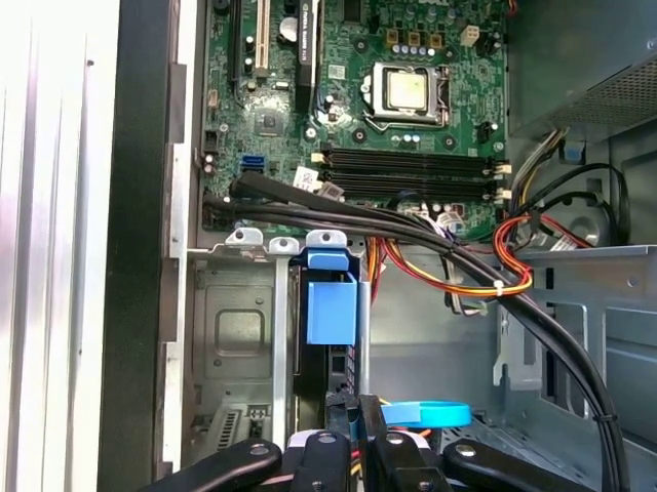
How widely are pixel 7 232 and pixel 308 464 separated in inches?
12.53

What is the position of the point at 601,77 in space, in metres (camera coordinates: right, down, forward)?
(0.170, -0.109, 0.250)

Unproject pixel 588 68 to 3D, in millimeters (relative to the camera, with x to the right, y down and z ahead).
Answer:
(169, -119, 261)

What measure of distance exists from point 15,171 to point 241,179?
189 mm

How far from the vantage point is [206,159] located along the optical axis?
0.970 ft

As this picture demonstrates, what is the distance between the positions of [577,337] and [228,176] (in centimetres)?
26.6

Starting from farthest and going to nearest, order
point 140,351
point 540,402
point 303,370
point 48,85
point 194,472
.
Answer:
point 48,85
point 540,402
point 303,370
point 140,351
point 194,472

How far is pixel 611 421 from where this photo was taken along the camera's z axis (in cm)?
20.8

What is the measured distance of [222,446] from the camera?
0.237 metres

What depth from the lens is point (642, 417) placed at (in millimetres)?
256

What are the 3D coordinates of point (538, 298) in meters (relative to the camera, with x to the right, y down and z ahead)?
(0.154, 0.035, 0.296)

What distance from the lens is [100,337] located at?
1.004 ft

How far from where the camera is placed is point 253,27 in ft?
1.026

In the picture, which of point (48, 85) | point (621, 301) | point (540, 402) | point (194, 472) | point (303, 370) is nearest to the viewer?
point (194, 472)

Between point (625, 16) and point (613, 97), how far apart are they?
0.053 metres

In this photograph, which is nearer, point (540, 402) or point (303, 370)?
point (303, 370)

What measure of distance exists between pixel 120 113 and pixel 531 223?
10.93 inches

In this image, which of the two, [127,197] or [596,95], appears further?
[596,95]

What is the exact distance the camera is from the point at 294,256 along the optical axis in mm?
176

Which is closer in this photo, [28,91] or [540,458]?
[540,458]

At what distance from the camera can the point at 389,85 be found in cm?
32.3

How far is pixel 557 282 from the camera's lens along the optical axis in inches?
10.81

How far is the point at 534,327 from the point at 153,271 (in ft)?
0.697
